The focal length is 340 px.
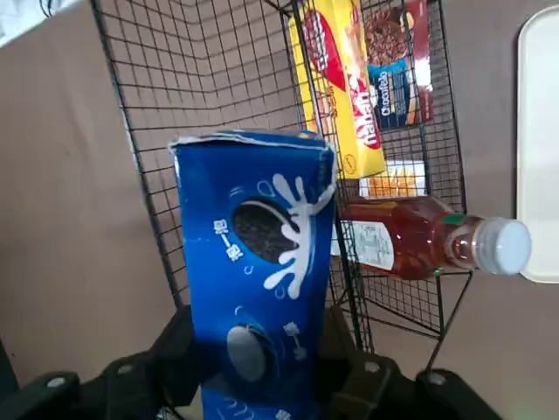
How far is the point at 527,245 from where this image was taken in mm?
237

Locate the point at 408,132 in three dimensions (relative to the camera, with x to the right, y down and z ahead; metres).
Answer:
(0.201, -0.129, 0.536)

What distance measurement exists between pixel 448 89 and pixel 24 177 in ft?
3.623

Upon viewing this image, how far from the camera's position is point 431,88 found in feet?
1.532

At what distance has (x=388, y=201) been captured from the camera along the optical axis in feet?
1.082

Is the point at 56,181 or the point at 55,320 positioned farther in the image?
the point at 55,320

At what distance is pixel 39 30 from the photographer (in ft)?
2.642

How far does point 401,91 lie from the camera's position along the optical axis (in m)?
0.476

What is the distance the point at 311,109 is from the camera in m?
0.411

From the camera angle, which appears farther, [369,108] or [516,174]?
[516,174]

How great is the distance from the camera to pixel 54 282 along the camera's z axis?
1041mm

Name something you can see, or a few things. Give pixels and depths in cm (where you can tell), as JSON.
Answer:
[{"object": "Oriental Leaf beverage", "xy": [420, 241], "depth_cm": 28.3}, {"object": "Oreo cookies", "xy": [254, 271]}]

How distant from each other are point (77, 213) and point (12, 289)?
1.655 ft

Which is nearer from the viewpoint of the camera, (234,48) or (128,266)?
(234,48)

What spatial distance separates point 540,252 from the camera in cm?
50.4

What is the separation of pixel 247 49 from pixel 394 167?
1.123 feet

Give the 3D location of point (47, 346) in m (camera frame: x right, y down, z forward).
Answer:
(-0.808, 0.459, 1.153)

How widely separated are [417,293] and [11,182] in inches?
45.14
